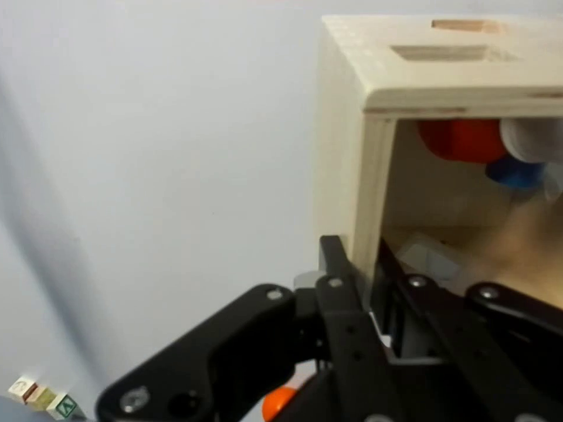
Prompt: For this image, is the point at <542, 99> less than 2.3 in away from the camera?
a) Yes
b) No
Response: b

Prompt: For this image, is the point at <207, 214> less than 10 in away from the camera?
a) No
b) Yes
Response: a

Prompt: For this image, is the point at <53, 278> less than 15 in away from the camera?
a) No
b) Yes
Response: a

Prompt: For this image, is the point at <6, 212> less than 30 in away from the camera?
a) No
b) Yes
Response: b

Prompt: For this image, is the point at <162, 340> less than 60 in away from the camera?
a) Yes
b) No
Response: a

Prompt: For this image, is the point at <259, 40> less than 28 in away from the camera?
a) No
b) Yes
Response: b

